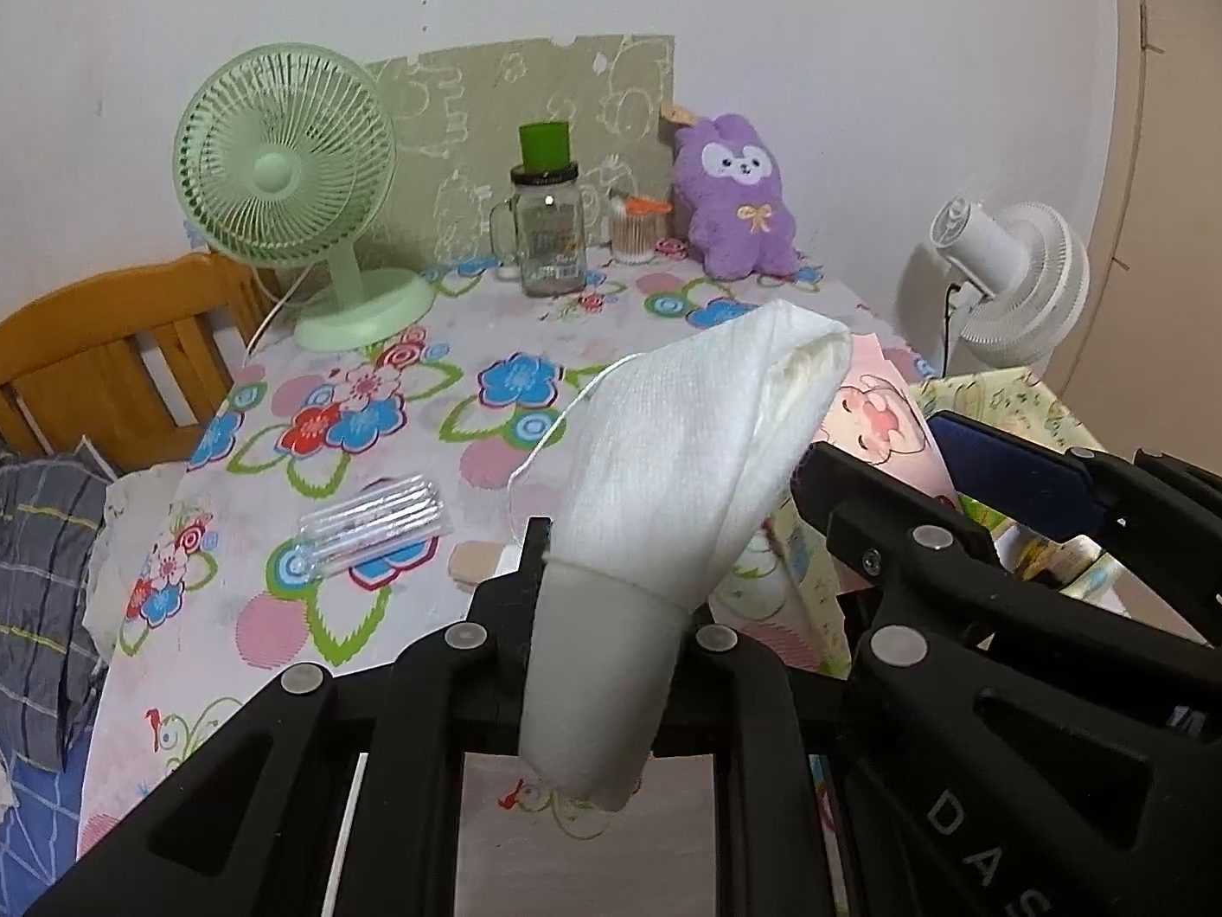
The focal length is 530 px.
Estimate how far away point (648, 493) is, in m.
0.072
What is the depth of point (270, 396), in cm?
46.8
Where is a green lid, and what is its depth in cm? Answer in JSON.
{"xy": [541, 141], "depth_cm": 49.2}
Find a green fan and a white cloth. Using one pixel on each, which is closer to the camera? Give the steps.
Green fan: at (286, 141), depth ≈ 35.4 cm
White cloth: at (695, 434), depth ≈ 7.4 cm
Depths: 7.4 < 35.4
Closer: white cloth
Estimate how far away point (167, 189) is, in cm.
52.0
